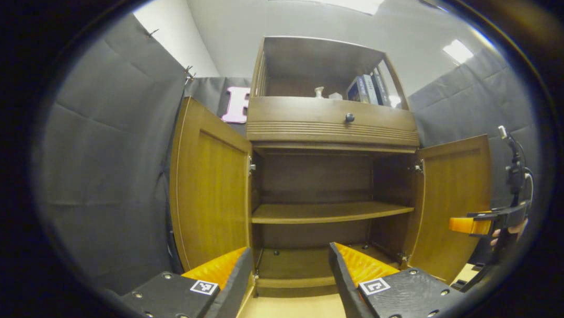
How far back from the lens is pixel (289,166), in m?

0.817 m

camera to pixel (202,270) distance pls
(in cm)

8.6 cm

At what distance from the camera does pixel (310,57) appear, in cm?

70.0 cm

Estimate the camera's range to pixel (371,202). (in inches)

27.0 in

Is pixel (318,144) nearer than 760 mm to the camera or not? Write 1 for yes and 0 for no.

1

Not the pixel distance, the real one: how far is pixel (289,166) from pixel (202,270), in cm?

73.8 cm

